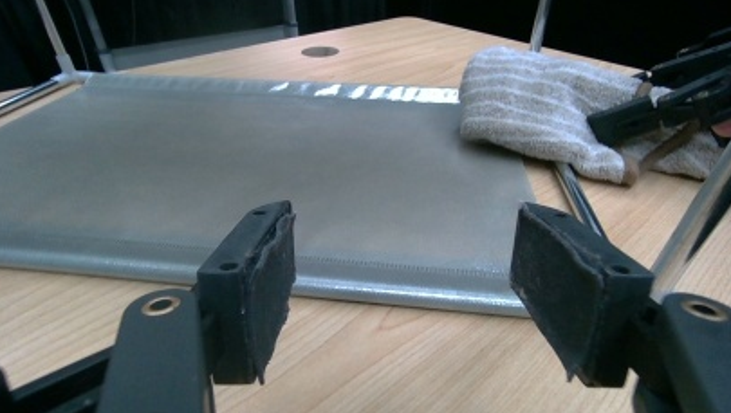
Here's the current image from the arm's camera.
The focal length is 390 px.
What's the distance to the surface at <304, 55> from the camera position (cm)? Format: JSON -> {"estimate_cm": 51.0}
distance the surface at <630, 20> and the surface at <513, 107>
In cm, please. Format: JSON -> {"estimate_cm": 76.9}
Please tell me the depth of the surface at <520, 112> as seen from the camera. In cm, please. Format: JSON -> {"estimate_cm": 29.5}
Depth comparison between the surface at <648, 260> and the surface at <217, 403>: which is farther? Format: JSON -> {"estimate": "surface at <648, 260>"}
